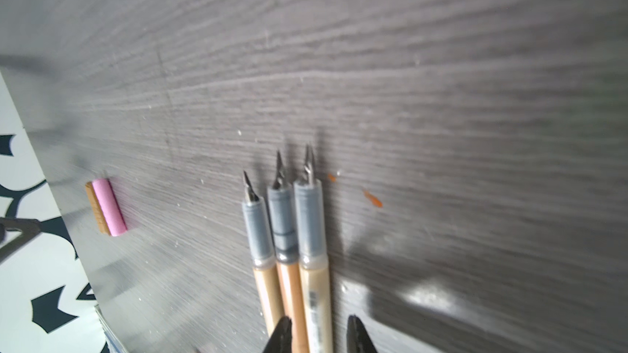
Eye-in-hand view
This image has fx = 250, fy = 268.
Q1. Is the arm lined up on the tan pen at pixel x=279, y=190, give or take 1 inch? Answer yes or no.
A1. No.

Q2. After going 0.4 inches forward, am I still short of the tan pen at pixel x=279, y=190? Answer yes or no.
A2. Yes.

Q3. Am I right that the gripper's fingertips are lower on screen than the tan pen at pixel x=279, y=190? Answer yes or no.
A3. Yes.

